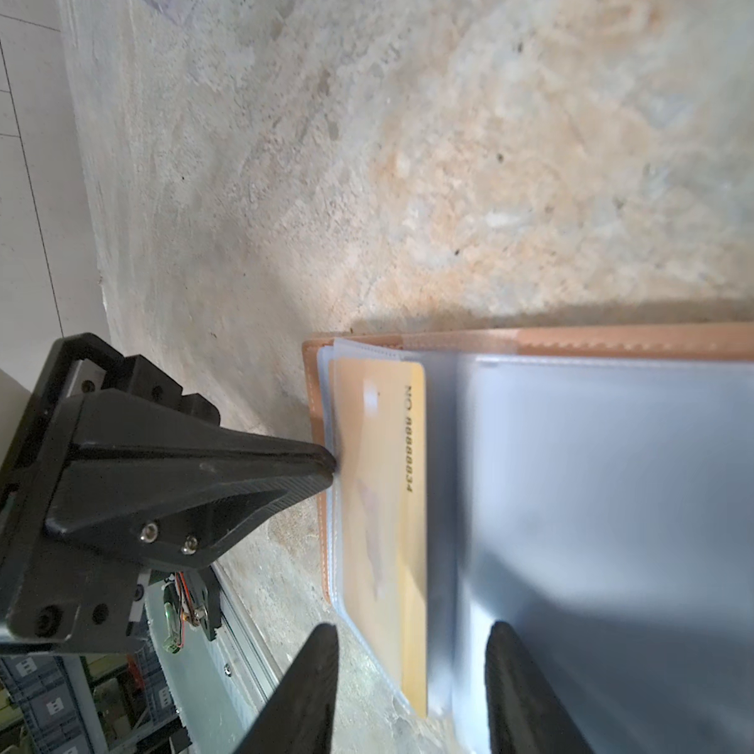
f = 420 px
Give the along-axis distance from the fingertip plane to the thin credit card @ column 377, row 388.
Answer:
4.7 cm
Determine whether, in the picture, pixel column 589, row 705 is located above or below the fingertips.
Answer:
below
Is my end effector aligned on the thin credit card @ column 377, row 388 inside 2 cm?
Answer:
nope
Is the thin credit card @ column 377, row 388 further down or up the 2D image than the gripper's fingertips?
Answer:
up
